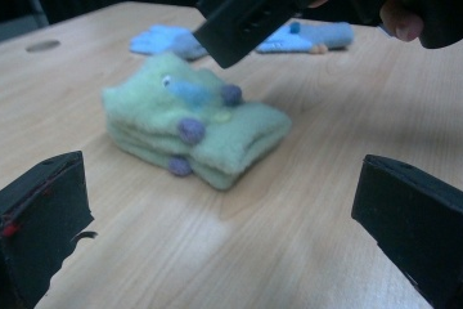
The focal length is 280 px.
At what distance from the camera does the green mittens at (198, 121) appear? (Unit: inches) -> roughly 6.4 in
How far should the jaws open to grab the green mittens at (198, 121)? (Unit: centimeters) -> roughly 7.1 cm
